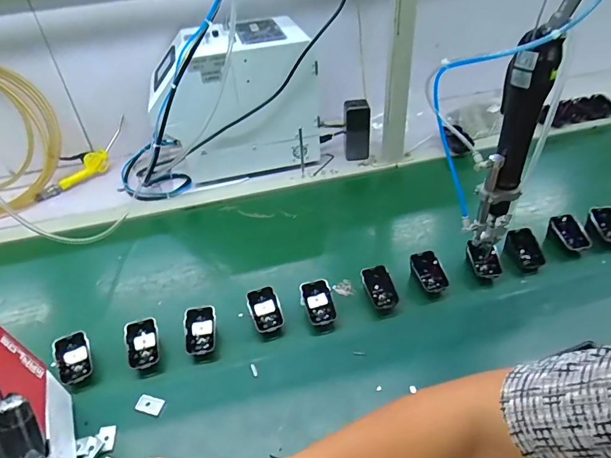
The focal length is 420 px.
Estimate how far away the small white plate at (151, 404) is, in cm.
55.2
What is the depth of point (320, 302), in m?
0.63
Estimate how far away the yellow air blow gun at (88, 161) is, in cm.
99.8
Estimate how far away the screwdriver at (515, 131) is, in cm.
49.5
